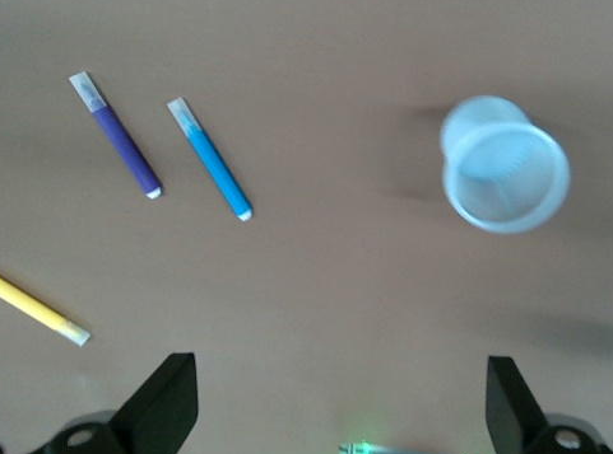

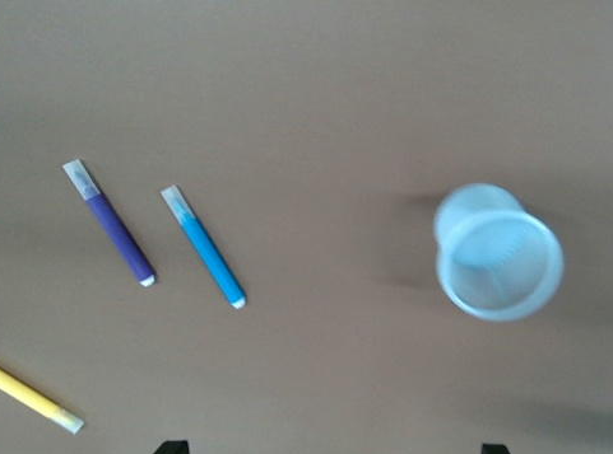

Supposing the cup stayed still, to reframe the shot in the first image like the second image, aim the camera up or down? up
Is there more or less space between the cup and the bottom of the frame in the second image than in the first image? less
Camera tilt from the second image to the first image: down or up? down
